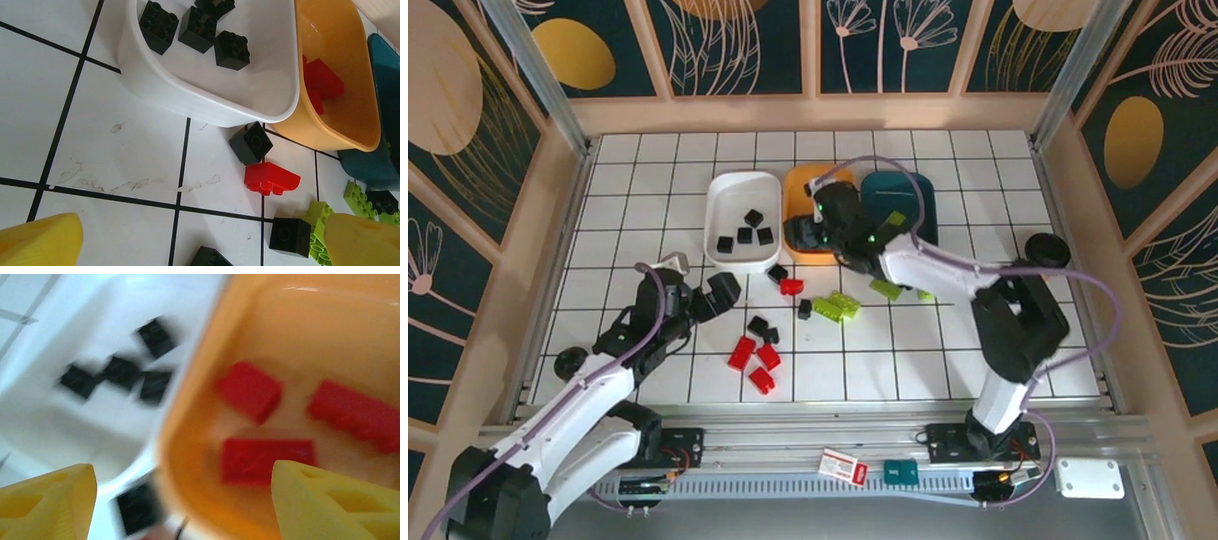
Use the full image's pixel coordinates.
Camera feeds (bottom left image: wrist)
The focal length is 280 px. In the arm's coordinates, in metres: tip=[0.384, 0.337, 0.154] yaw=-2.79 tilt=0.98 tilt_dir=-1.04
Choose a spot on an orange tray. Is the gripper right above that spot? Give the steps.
Orange tray: pixel (316, 295)
Where the gripper would land: (227, 501)
Gap right in the image ≈ 0.101 m
Gap up in the image ≈ 0.174 m
Image right, in the arm's axes = (cos(yaw), sin(yaw)) = (cos(-2.79), sin(-2.79)) = (-0.939, -0.344)
Image up, in the arm's axes = (-sin(yaw), cos(yaw)) = (0.344, -0.939)
Move = gap right × image right + gap up × image up = 0.101 × (-0.939, -0.344) + 0.174 × (0.344, -0.939) = (-0.035, -0.198) m
Target = tip + move = (0.384, 0.337) + (-0.035, -0.198) = (0.349, 0.139) m
Distance to move = √((-0.035)² + (-0.198)²) = 0.201 m
Lined up (within 0.02 m)? 0.201 ≥ 0.02, so no
